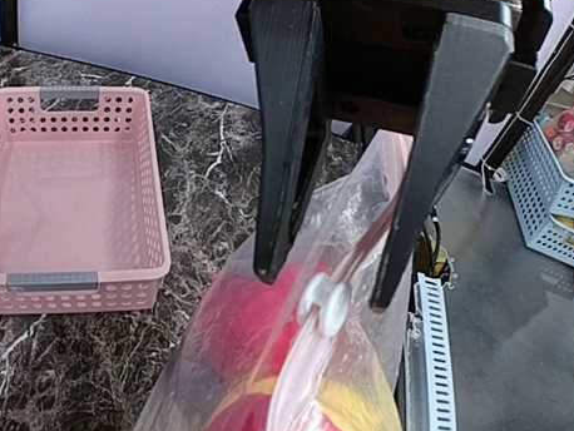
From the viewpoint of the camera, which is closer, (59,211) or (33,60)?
(59,211)

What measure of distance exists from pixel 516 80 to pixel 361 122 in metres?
0.060

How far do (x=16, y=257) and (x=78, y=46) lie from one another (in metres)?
0.505

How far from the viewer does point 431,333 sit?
50.4cm

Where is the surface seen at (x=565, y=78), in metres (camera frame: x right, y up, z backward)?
(0.511, 0.249, -0.645)

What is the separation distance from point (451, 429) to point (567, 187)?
43.4 cm

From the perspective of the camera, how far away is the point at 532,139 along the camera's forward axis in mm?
732

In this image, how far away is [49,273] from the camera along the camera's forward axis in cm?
31.5

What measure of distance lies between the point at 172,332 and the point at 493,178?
70.5 centimetres

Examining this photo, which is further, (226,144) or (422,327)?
(226,144)

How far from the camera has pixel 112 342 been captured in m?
0.377

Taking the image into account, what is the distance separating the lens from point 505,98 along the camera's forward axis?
0.434 ft

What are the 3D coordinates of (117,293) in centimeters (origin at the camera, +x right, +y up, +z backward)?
(-15.4, -7.1, -36.7)

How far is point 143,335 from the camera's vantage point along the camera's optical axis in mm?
393

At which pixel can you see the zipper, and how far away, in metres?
(287, 412), 0.093 metres

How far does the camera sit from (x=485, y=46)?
96 mm

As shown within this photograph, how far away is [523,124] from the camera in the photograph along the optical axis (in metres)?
0.733

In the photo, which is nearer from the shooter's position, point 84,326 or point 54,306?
point 54,306
